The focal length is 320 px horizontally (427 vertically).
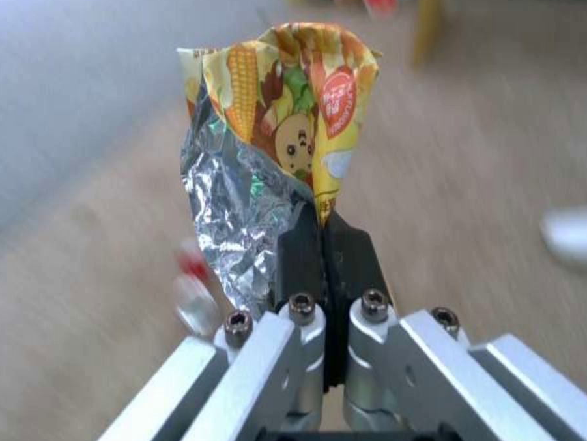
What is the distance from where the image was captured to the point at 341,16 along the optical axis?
1.11 metres

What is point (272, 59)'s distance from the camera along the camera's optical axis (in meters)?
0.14

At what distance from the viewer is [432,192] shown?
0.56 m

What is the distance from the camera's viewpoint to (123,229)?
550mm

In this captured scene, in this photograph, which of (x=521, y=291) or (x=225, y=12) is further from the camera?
(x=225, y=12)

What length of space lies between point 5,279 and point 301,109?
1.968ft

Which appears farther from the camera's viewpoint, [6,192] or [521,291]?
[6,192]

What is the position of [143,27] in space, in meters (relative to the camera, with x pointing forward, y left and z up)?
(1.192, 0.577, 0.555)

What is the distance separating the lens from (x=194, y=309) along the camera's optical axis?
41.2 cm

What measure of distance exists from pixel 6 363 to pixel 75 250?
156 mm

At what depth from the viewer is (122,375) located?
396 millimetres

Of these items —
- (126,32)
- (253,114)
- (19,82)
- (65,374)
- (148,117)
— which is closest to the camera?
(253,114)

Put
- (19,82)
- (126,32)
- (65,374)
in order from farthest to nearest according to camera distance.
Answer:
(126,32)
(19,82)
(65,374)

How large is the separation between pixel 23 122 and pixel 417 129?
0.99 metres

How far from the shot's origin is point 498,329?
0.40 m

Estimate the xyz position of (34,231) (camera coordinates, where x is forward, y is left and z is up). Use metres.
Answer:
(0.560, 0.474, -0.015)

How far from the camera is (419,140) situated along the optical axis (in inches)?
25.61

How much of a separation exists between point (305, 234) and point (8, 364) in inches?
19.93

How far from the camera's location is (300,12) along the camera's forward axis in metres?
1.19

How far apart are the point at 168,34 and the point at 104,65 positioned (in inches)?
9.63

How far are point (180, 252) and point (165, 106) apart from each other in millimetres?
426

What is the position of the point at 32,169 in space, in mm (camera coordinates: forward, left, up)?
(685, 582, 85)

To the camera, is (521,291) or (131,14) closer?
(521,291)
